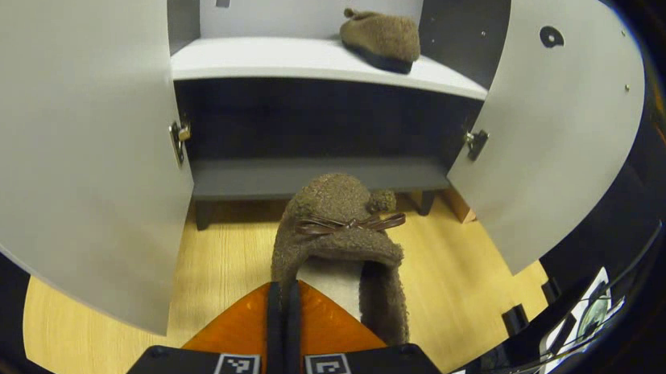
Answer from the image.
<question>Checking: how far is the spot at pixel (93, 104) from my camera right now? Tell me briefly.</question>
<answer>Around 3.8 in.</answer>
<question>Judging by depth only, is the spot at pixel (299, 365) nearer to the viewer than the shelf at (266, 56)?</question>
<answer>Yes</answer>
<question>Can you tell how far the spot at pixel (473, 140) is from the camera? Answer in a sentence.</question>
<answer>Its depth is about 16.3 in.</answer>
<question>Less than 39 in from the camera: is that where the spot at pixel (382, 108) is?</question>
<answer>Yes</answer>
